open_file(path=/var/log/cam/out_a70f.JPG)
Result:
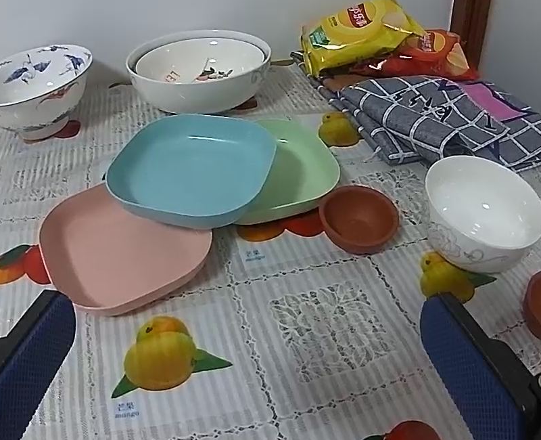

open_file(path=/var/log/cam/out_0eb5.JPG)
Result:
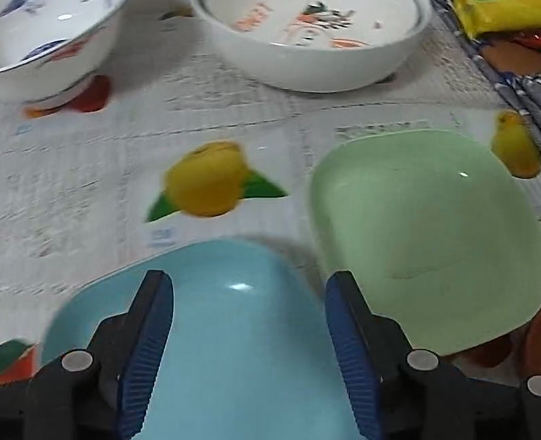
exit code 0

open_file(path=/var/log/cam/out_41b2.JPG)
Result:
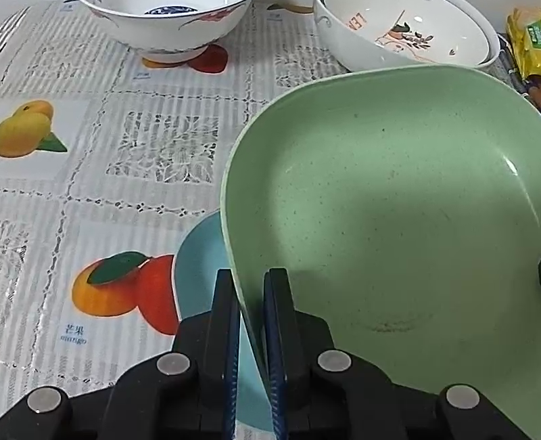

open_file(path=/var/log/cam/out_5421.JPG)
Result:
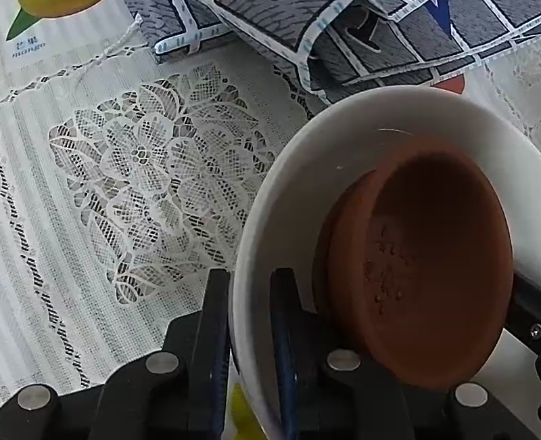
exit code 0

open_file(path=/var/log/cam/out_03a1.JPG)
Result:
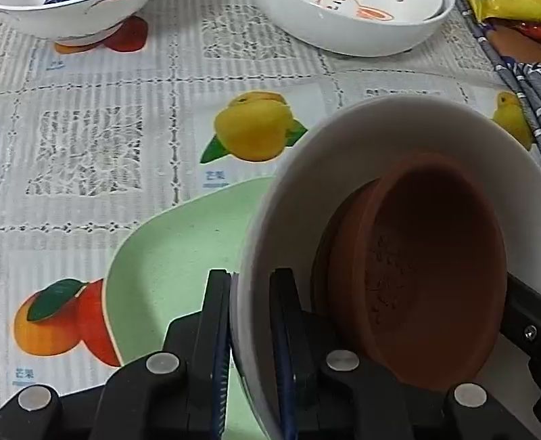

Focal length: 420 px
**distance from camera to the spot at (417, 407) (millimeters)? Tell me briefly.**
The camera depth at the spot at (417, 407) is 73 mm.

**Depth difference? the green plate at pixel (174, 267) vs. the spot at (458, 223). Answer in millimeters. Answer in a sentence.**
The depth of the green plate at pixel (174, 267) exceeds that of the spot at (458, 223) by 98 mm.

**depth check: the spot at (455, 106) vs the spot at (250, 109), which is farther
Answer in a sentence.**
Of the spot at (455, 106) and the spot at (250, 109), the camera is farther from the spot at (250, 109).

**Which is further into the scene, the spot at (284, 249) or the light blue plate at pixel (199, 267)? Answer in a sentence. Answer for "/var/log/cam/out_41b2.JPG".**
Seen from the camera, of the spot at (284, 249) and the light blue plate at pixel (199, 267) the further one is the light blue plate at pixel (199, 267).

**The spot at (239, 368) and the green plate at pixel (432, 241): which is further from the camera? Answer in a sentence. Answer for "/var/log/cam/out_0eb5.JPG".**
When the spot at (239, 368) and the green plate at pixel (432, 241) are compared by camera distance, the farther is the green plate at pixel (432, 241).

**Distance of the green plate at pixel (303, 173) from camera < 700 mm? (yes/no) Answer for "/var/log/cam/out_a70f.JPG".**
yes

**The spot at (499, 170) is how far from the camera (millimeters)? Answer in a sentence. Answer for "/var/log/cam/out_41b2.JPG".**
The spot at (499, 170) has a depth from the camera of 159 mm.

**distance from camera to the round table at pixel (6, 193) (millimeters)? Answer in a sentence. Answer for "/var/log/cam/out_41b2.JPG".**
Measured from the camera, the round table at pixel (6, 193) is 267 mm away.

